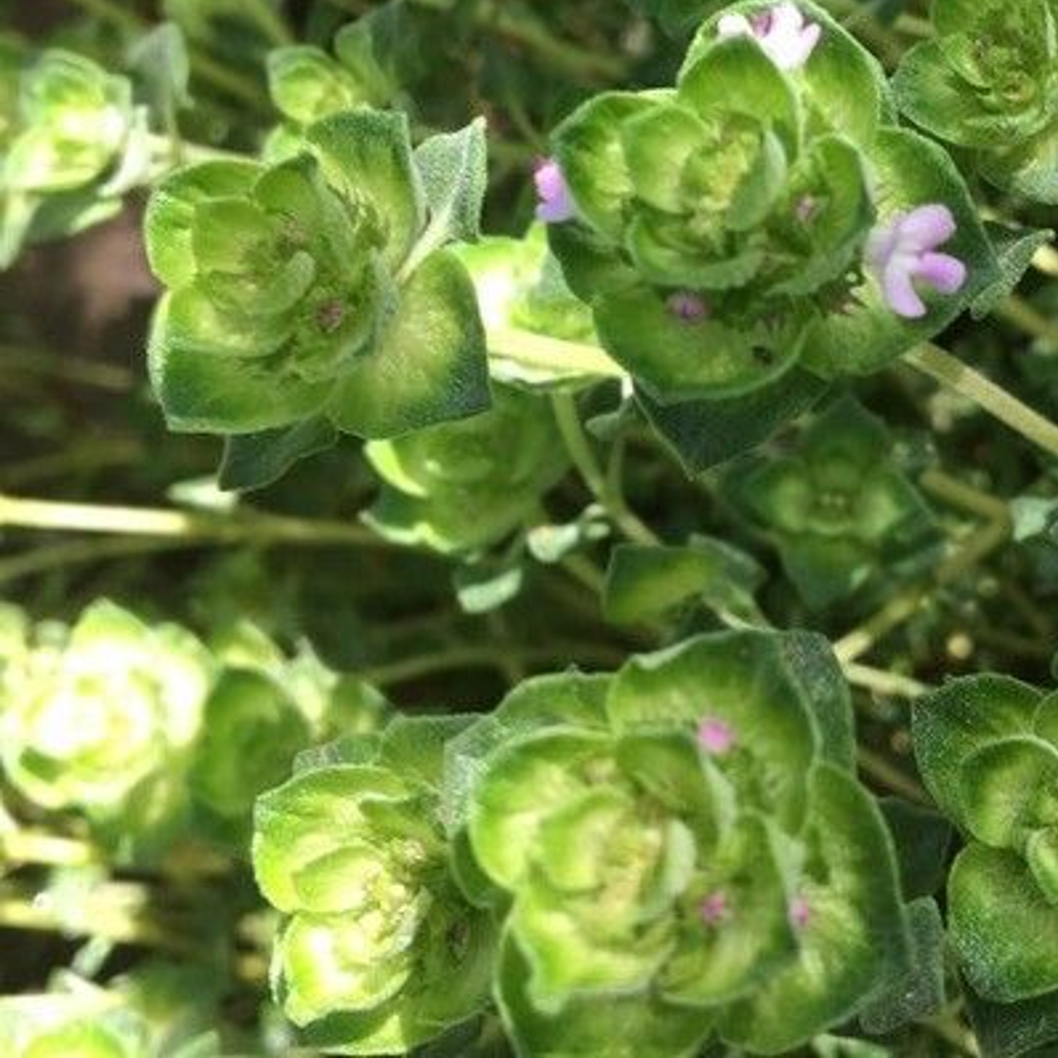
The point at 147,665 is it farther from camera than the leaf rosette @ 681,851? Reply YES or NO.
YES

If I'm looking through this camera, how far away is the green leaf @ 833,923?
14.5 cm

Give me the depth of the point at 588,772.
14.5 cm

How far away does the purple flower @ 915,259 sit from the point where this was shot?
15.1 cm

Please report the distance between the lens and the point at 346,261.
16.1 cm

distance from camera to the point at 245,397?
16.2 cm

